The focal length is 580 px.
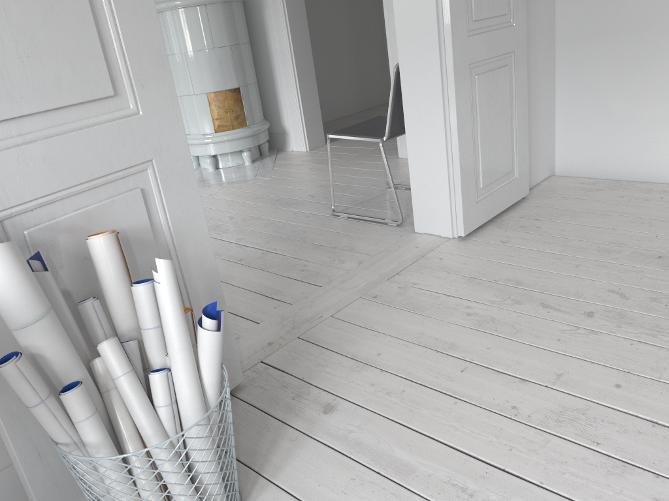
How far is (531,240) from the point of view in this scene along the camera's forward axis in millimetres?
2582

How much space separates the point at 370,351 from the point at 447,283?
1.81 feet

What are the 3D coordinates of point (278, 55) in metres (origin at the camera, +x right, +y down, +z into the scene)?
(-0.46, -1.60, 4.81)

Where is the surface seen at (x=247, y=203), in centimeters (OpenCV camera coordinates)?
(-56, -30, 378)

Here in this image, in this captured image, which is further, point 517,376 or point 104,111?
point 517,376

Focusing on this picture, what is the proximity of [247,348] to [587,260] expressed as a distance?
1383mm

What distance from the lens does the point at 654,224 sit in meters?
2.56

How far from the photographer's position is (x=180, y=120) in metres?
1.52

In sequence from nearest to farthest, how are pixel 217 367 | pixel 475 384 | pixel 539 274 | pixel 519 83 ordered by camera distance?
pixel 217 367 < pixel 475 384 < pixel 539 274 < pixel 519 83

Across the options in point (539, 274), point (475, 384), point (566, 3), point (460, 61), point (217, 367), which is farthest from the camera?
point (566, 3)

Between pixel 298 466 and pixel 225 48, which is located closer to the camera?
pixel 298 466

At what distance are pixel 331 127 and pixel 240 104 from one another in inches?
57.8

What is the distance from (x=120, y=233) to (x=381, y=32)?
5.93m

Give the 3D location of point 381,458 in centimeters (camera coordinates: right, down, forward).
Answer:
(12, 53, 146)

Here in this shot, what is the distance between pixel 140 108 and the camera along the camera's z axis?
1.42m

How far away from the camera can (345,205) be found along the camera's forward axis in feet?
11.3

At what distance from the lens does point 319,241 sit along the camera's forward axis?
2.94 meters

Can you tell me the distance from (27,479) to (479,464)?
103cm

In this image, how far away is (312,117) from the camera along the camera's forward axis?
4984mm

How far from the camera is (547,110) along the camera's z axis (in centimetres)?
326

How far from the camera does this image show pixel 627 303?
1975 millimetres

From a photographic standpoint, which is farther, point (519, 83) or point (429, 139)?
point (519, 83)

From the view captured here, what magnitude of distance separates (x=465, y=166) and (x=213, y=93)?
2629mm
